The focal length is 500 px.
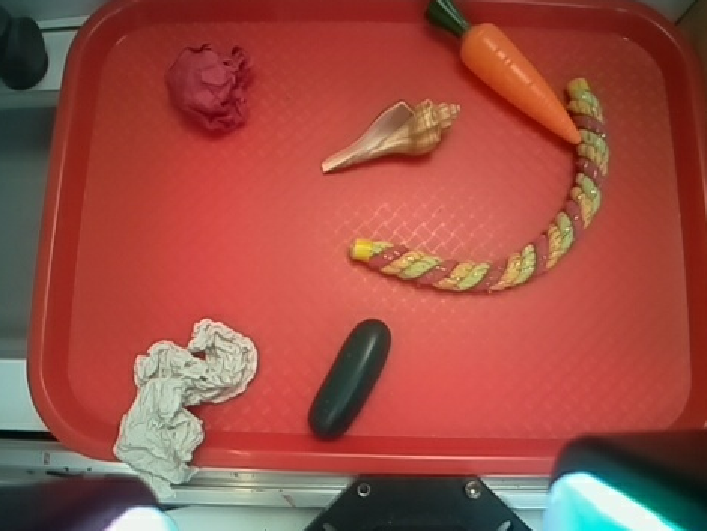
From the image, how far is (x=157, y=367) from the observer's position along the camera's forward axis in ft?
0.898

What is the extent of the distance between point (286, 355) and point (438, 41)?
0.229 m

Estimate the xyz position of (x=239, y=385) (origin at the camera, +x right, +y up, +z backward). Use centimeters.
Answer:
(-6.7, -7.0, -28.6)

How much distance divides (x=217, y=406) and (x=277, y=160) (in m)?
0.157

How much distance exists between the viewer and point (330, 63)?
0.335 metres

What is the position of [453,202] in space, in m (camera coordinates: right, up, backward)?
(0.063, 0.040, -0.314)

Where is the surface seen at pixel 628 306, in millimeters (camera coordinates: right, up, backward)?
(171, -24, -299)

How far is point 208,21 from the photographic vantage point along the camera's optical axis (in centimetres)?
34.7

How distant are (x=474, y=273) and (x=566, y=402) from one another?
0.096 metres

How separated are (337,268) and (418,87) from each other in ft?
0.428

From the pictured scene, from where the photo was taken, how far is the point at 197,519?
281mm

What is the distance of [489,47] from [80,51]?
26.7 centimetres

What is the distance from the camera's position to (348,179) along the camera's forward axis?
319 mm

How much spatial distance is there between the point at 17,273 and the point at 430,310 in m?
0.273

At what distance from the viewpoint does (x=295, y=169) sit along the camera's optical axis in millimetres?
321

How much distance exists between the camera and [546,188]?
0.315m

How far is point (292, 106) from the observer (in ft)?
1.081

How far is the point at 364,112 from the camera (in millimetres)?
328
